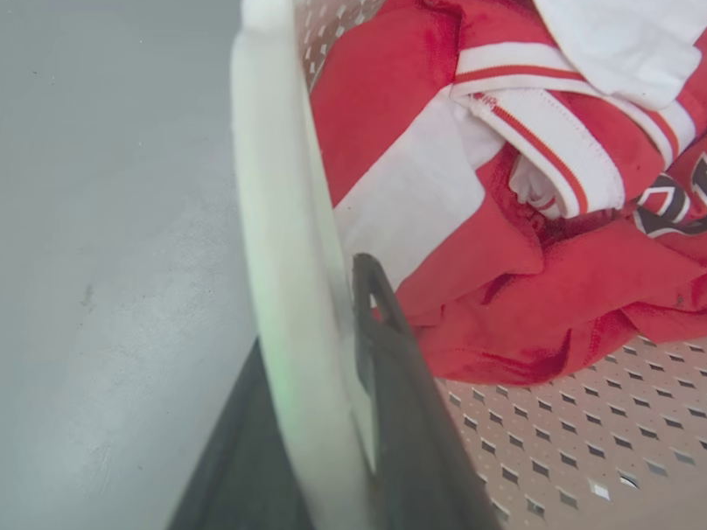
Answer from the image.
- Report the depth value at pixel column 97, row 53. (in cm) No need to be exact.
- 37cm
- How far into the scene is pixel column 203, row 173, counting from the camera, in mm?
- 405mm
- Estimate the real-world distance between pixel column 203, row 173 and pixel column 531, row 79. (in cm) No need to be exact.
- 32cm
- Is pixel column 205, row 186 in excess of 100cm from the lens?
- no
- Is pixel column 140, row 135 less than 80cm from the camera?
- yes
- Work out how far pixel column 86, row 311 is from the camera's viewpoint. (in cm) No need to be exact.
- 41cm
